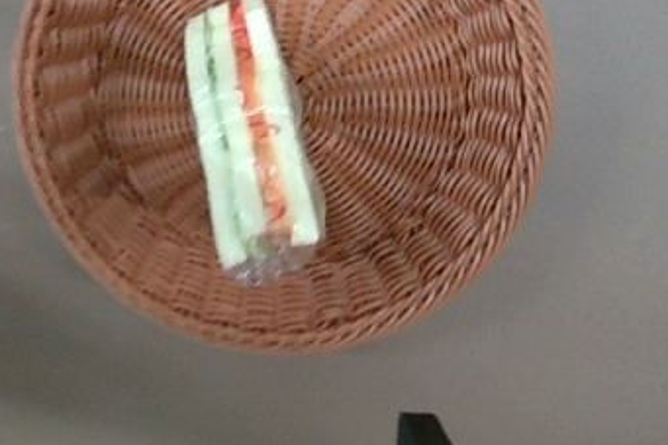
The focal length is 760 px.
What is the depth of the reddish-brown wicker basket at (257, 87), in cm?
41.1
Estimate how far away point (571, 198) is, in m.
0.465
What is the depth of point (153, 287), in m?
0.463
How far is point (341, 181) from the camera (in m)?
0.466
